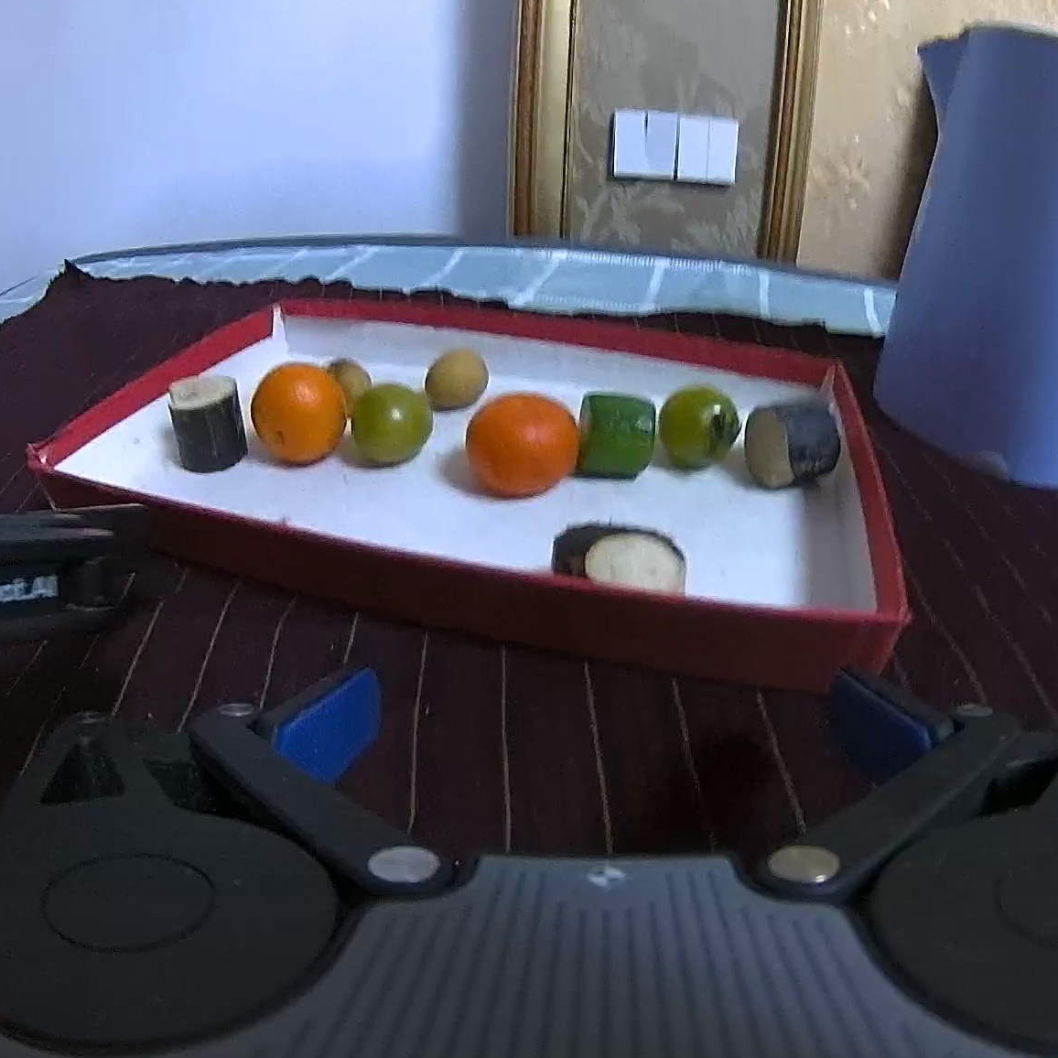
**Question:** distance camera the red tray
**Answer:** approx. 17.6 centimetres

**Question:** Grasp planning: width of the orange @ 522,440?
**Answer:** approx. 4.2 centimetres

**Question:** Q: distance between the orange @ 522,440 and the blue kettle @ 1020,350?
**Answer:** approx. 23.8 centimetres

